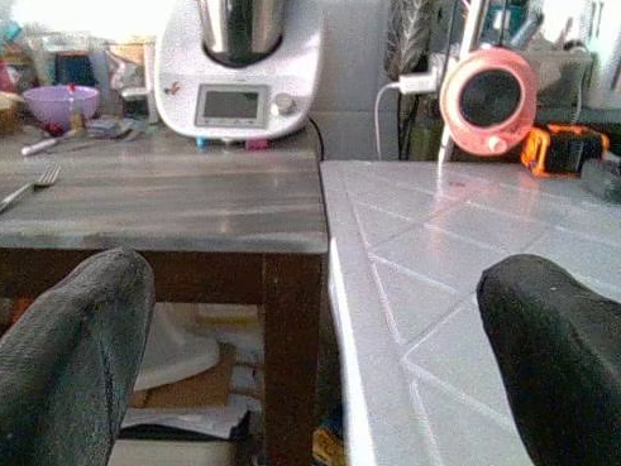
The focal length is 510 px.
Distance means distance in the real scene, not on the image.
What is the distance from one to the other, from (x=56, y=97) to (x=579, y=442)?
1.107 m

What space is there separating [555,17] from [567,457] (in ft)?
3.111

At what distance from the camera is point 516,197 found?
2.085 ft

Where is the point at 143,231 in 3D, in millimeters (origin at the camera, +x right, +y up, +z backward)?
(-168, 2, -495)

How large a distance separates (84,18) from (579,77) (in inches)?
36.79

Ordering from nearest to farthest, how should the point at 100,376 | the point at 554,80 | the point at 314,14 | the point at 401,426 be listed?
the point at 100,376, the point at 401,426, the point at 554,80, the point at 314,14

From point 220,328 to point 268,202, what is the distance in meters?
0.533

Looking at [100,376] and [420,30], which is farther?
[420,30]

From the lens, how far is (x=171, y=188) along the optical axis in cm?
62.1

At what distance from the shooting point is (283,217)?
1.773 feet

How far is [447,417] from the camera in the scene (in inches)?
10.41

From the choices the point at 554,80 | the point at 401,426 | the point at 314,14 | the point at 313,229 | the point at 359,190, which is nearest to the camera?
the point at 401,426

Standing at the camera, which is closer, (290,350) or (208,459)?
(290,350)

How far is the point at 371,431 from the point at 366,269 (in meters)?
0.191

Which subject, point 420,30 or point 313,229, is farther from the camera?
point 420,30

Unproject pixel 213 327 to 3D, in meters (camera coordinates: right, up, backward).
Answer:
(-0.207, -0.198, -1.046)

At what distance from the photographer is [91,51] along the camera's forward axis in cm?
104.1

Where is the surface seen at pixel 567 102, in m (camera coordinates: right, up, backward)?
(0.385, 0.196, -0.793)

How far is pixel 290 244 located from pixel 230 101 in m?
0.432

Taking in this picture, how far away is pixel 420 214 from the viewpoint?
0.571 m

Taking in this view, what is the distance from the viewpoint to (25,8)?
3.354 feet

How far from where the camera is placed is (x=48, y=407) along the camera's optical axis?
58 mm

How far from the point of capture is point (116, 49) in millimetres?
1000
